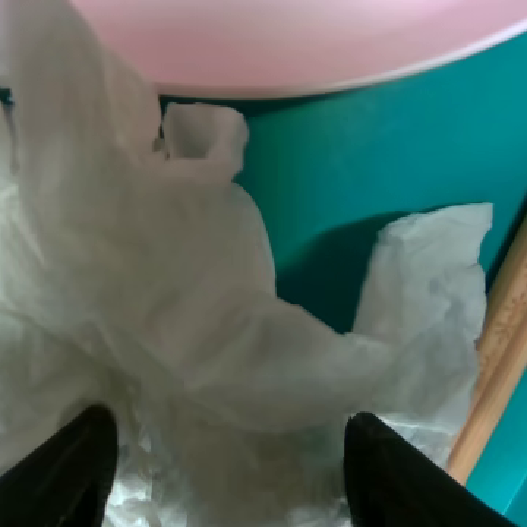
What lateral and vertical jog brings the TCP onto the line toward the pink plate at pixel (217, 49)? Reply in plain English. Needs 1 mm left and 70 mm up to point at the pink plate.
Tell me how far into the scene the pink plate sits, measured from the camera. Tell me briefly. It's 69 mm away.
